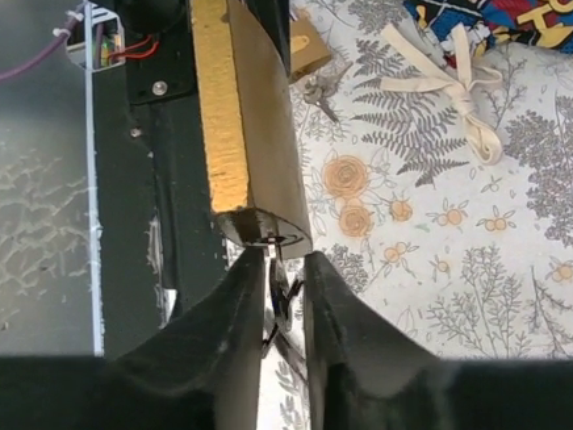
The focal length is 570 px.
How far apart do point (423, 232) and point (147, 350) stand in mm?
414

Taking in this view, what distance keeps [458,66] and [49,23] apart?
0.44m

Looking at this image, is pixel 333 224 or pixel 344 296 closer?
pixel 344 296

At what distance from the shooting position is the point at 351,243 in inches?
19.08

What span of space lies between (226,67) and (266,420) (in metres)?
0.40

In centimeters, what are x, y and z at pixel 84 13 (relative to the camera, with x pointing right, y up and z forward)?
(-21.9, 21.9, 60.7)

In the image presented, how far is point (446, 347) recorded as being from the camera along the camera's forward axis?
44.9 centimetres

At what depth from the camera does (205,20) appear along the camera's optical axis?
121 mm

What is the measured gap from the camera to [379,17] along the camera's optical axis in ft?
1.76

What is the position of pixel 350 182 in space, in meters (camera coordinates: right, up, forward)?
(0.056, 0.029, 0.499)

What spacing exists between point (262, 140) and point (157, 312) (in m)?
0.41

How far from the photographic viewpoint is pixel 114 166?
54.6cm

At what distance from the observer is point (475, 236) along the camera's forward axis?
18.35 inches

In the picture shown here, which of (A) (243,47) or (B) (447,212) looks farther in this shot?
(B) (447,212)

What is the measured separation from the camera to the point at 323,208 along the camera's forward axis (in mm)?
497

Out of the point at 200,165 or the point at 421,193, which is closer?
the point at 421,193

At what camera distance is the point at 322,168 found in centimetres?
50.7
